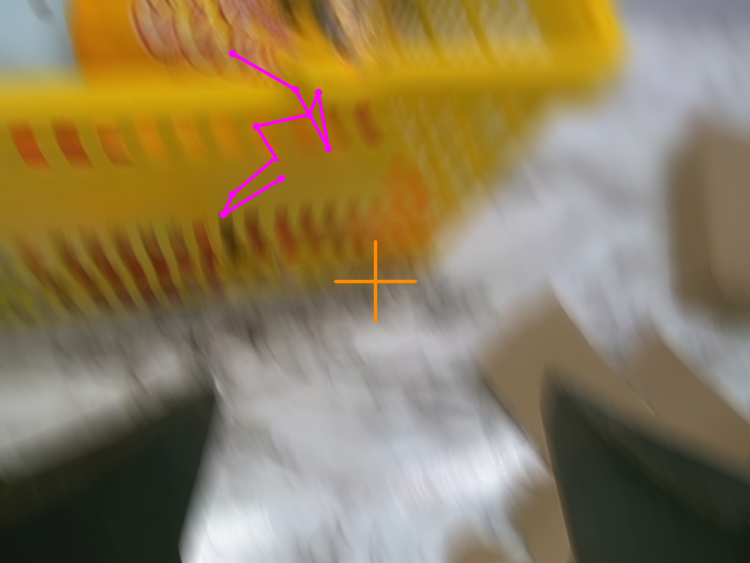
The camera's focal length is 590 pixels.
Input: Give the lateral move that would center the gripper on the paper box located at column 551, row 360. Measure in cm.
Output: 12 cm right, more or less.
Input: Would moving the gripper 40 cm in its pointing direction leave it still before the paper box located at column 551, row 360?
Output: no
